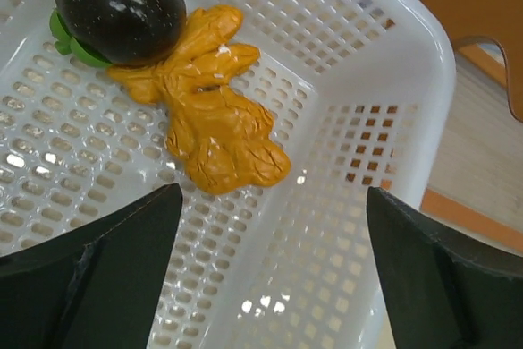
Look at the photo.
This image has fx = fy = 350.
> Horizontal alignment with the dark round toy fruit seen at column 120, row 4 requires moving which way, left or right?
Left
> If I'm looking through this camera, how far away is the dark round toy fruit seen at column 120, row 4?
0.169 meters
